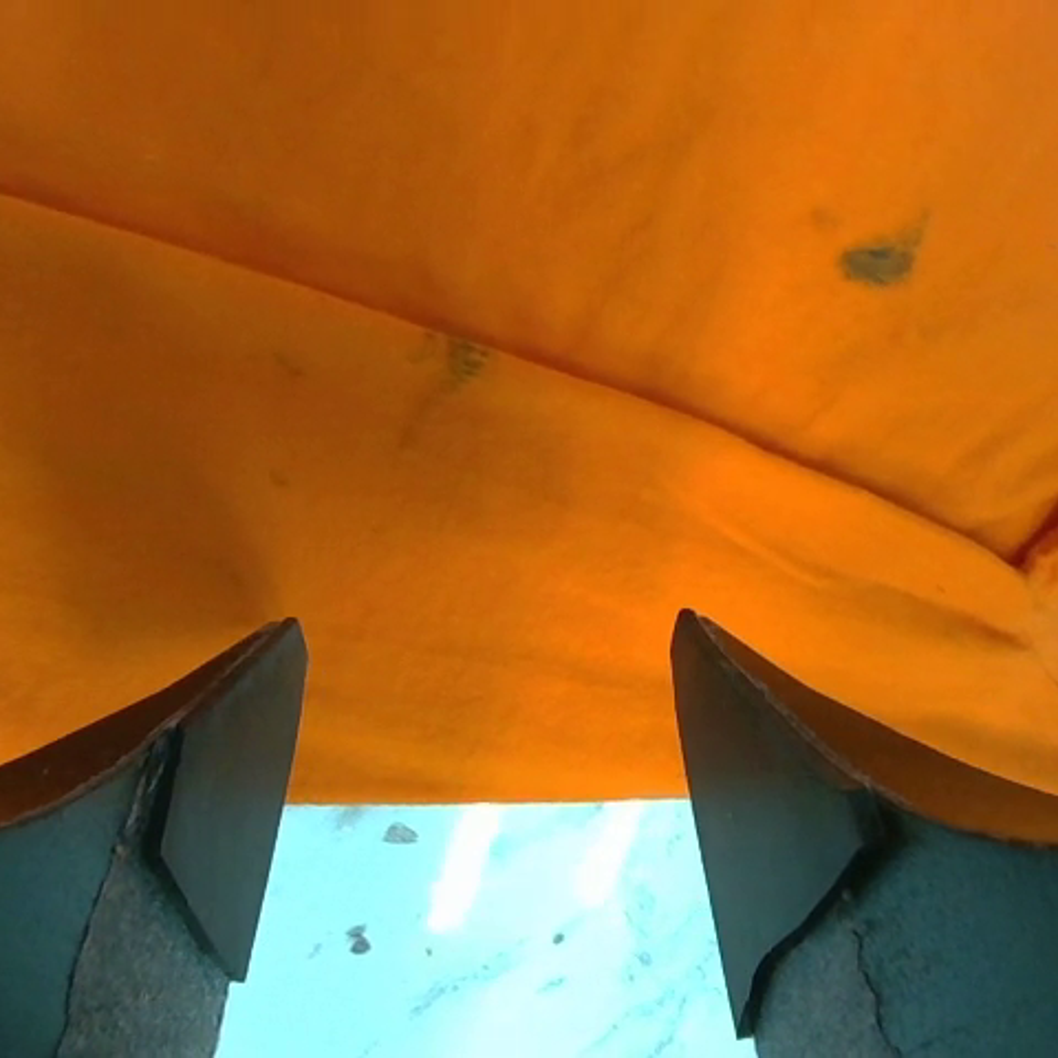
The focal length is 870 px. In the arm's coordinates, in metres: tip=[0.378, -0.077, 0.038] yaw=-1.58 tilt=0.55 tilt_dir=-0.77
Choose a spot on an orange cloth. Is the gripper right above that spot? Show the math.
Orange cloth: at (477, 340)
Spot straight below the gripper: (433, 571)
Offset right in the picture: about 0.010 m
Offset up in the picture: about 0.045 m
Picture right, in the arm's axes = (cos(yaw), sin(yaw)) = (cos(-1.58), sin(-1.58)) = (-0.009, -1.000)
Picture up, in the arm's axes = (-sin(yaw), cos(yaw)) = (1.000, -0.009)
Move = offset right * picture right + offset up * picture up = 0.010 * (-0.009, -1.000) + 0.045 * (1.000, -0.009) = (0.045, -0.010) m
Target = tip + move = (0.378, -0.077) + (0.045, -0.010) = (0.423, -0.087) m
Length of the move = sqrt(0.045^2 + (-0.010)^2) = 0.046 m
Lined up (within 0.02 m)? 0.046 >= 0.02, so no
